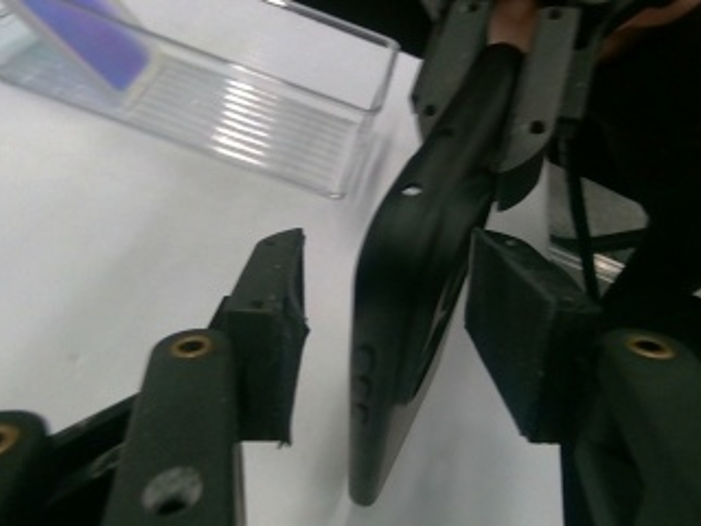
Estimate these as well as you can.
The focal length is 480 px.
### The spot at pixel (518,349) vs the spot at pixel (404,474): is the first one farther from the camera? (Y/N)
N.

### nearer the camera? the spot at pixel (493,441) or the spot at pixel (222,204)
The spot at pixel (493,441).

### As seen in the photo, which lies farther from the camera: the spot at pixel (196,393) or the spot at pixel (342,360)?
The spot at pixel (342,360).

### What's the range from the camera to the spot at pixel (270,66)?
399 mm.

### What's the spatial distance between the spot at pixel (342,360) and the spot at pixel (196,393)?
199 mm.

### how far the spot at pixel (404,474) from the spot at pixel (493,441)
56 mm.

